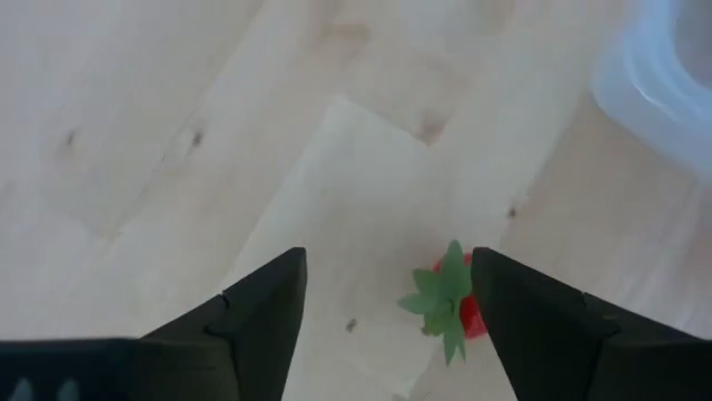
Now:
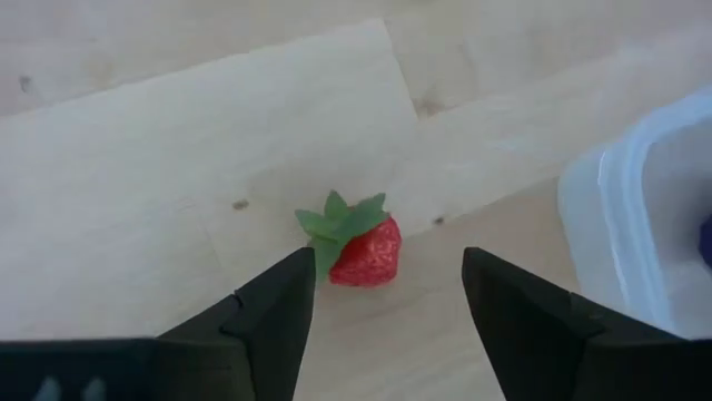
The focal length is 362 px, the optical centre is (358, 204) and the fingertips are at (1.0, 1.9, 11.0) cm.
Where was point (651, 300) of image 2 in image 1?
out of view
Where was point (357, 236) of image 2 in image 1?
[466, 297]
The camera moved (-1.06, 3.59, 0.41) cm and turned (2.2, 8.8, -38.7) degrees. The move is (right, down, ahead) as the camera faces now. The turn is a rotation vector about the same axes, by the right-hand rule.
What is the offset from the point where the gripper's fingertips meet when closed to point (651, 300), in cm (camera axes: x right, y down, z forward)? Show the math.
Same point in image 1: out of view, so can't triangulate
Depth by eye ≈ 13.2 cm
Right of the camera ≈ 10.9 cm
Down from the camera ≈ 3.5 cm
From the fingertips = (right, down, depth) − fingertips = (10.9, 3.5, 13.2) − (1.0, 1.9, 11.0) = (9.9, 1.6, 2.2) cm
Would the fingertips close on that exact spot? no
